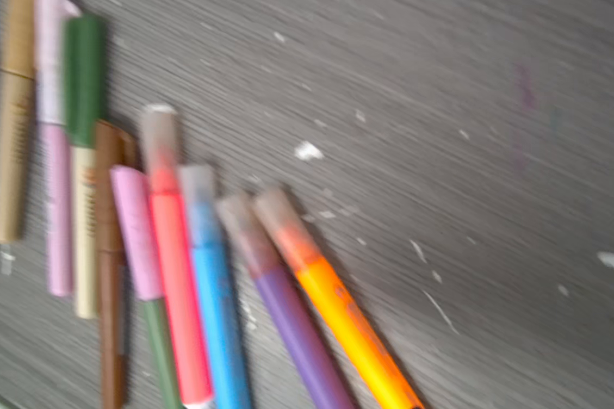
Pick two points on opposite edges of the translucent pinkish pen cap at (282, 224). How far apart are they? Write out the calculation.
Real size ~ 3.8 cm
Edge pixels: (263, 191), (307, 265)
Apparent size = sqrt((307 - 263)**2 + (265 - 191)**2) = 86 px
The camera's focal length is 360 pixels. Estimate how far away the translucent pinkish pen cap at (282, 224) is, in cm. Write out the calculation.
Distance from the camera = focal length * real size / apparent size = 360 * 3.8 / 86 = 15.9 cm
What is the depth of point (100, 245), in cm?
17.7
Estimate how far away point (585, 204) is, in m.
0.150
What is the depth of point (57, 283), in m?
0.185
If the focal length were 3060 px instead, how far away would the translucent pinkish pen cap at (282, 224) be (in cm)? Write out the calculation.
Distance from the camera = focal length * real size / apparent size = 3060 * 3.8 / 86 = 135.2 cm
